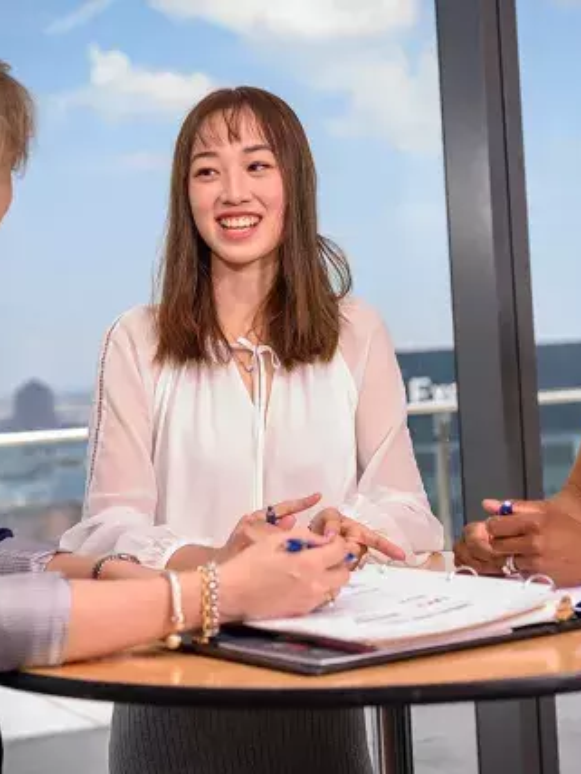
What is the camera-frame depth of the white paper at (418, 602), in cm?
155.4
